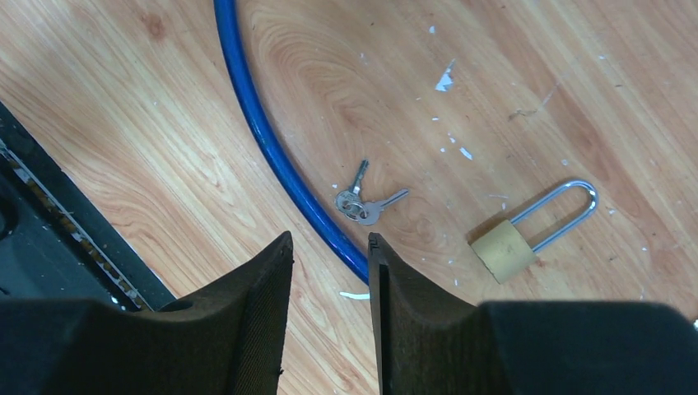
Operator: After trading the spots of the brass padlock and the key located at (x=374, y=207), which way would the key located at (x=374, y=207) have moved in the picture, left or right?
[A] right
[B] left
Robot: A
Operator: With zero at the image's left edge, would a horizontal ruler reading at the key located at (x=374, y=207) exceed one at the brass padlock?
[A] yes
[B] no
Robot: B
